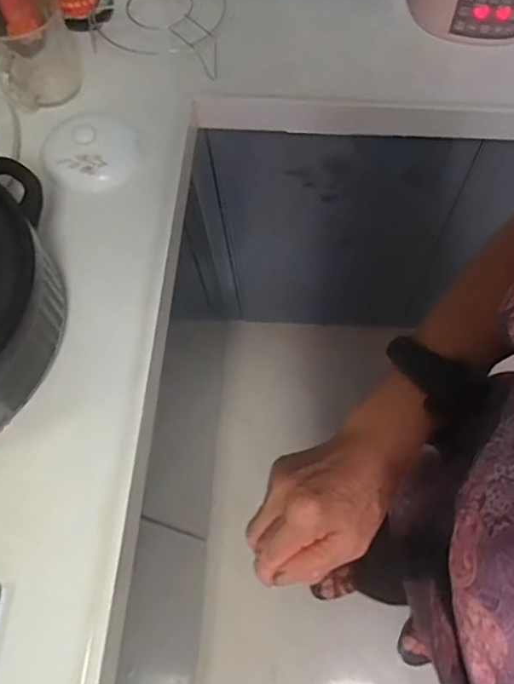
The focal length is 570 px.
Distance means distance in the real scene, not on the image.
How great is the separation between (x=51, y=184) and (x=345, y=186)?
0.412 metres

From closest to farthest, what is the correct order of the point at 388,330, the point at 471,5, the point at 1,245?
the point at 1,245 → the point at 471,5 → the point at 388,330

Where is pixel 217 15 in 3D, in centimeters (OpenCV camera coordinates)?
(-4.8, -41.2, 68.5)

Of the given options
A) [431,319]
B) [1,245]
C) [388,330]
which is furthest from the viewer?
[388,330]

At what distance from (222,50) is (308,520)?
21.87 inches

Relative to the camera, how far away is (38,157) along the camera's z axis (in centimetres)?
61.6

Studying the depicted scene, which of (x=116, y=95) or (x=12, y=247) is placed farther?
(x=116, y=95)

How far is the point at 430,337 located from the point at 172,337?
93.6 cm

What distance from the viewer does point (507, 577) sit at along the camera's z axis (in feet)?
0.737

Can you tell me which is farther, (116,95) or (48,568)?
(116,95)

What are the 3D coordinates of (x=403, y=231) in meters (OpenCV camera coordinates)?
(0.251, -0.191, 0.937)

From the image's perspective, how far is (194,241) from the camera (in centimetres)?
102.9

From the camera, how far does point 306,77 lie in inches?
25.70

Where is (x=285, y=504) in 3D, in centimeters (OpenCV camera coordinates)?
(2.0, 9.9, 36.6)

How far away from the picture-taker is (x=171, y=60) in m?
0.650

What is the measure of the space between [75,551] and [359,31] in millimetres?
654

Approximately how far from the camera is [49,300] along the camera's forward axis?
1.592ft

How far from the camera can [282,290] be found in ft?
3.801

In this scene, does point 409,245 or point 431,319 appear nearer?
point 431,319

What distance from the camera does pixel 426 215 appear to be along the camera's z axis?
88.3 cm

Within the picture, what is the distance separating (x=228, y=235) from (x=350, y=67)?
0.396m

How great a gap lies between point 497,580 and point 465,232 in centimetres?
79.7

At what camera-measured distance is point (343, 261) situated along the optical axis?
1.048m
